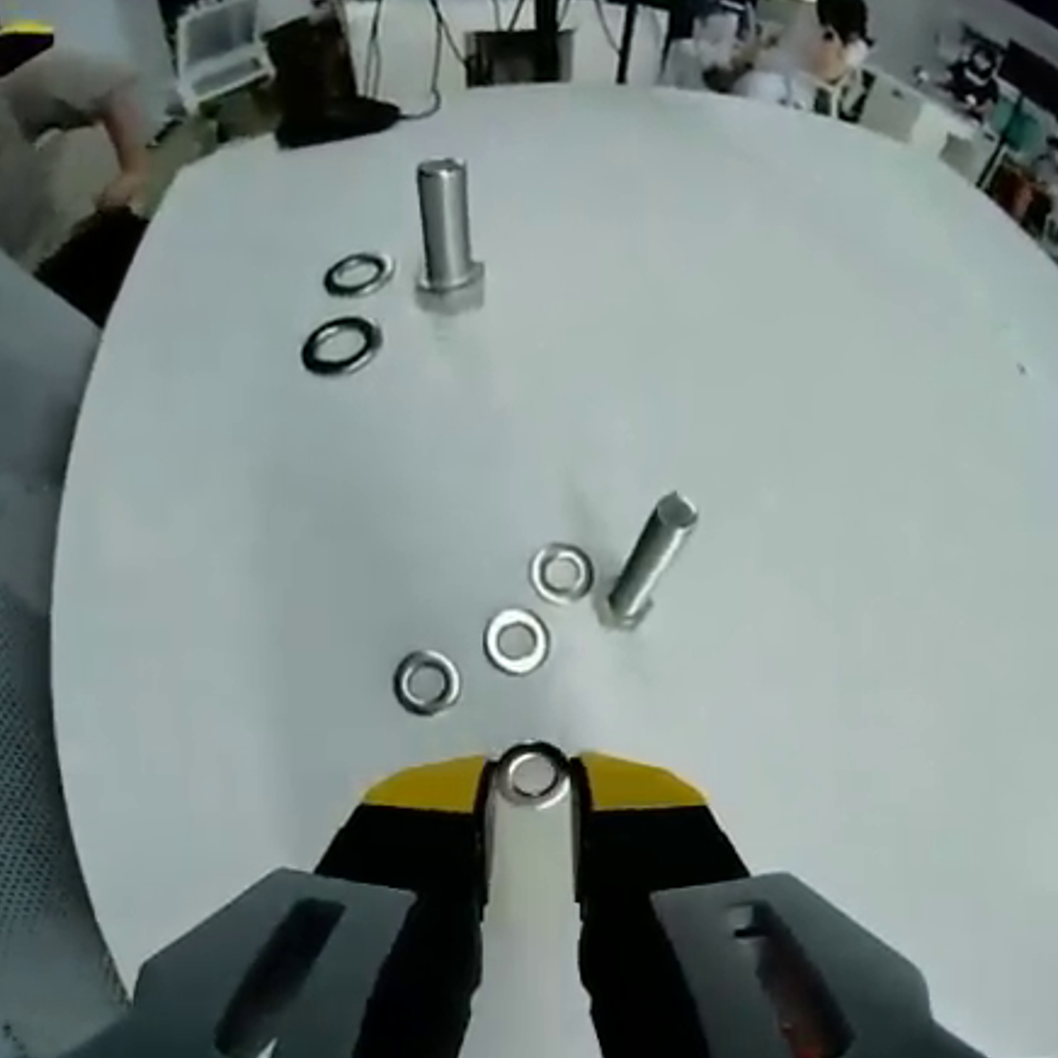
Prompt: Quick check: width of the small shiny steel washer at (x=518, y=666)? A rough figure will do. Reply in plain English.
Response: From the image, the width of the small shiny steel washer at (x=518, y=666) is estimated at 18 millimeters.

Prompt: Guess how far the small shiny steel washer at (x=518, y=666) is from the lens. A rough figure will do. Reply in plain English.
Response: Measured from the camera, the small shiny steel washer at (x=518, y=666) is 144 millimeters away.

